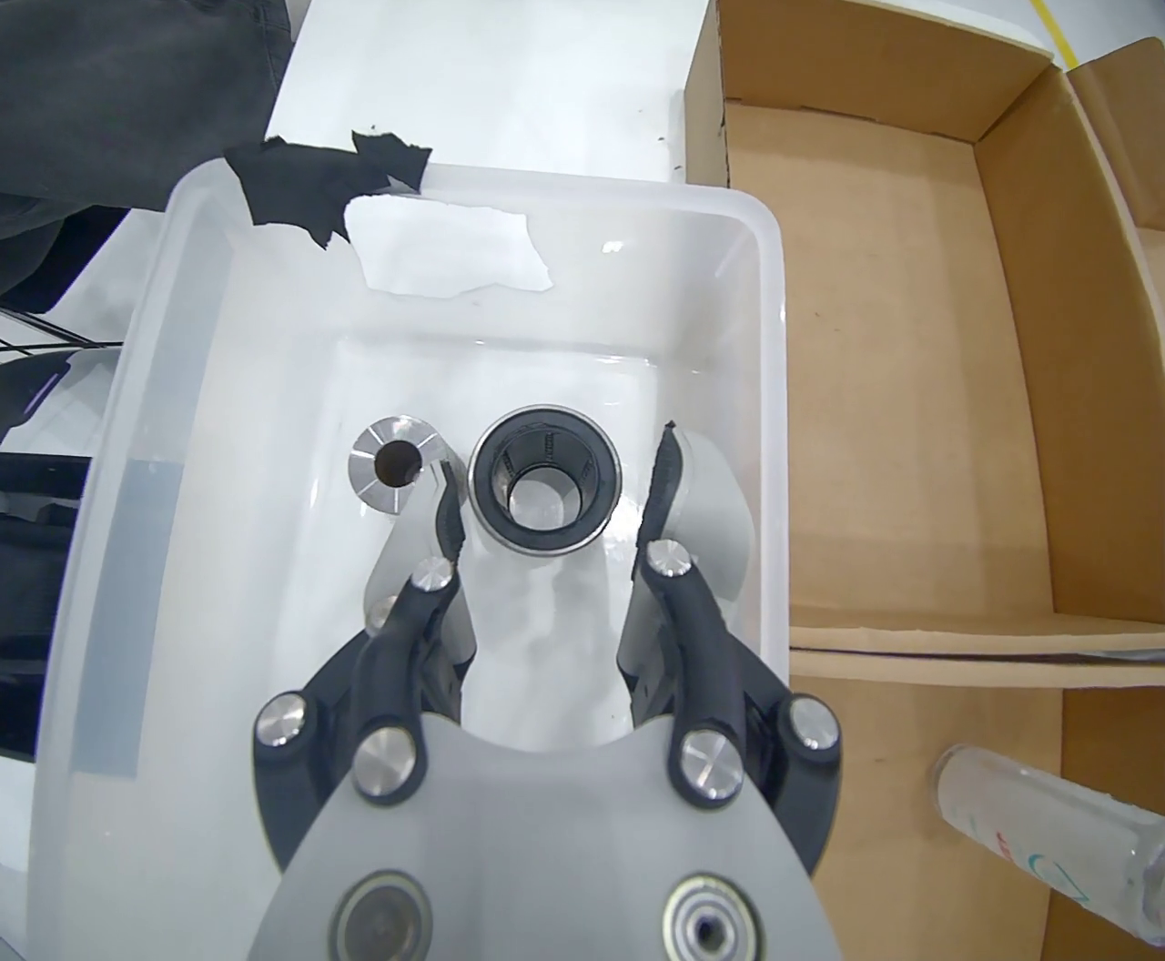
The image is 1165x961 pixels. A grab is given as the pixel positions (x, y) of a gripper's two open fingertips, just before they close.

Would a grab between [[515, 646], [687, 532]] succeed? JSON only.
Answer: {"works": false, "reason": "misses"}

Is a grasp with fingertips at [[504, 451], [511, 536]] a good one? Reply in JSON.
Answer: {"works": false, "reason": "too_narrow"}

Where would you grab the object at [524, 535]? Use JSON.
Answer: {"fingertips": [[452, 501], [636, 479]]}

